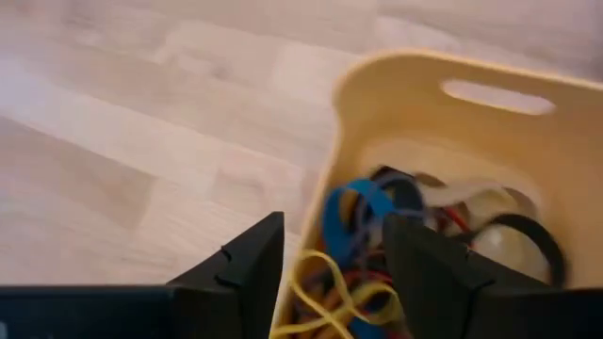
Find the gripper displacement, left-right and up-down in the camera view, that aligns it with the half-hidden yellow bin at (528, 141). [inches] right 4.2 and up 0.6
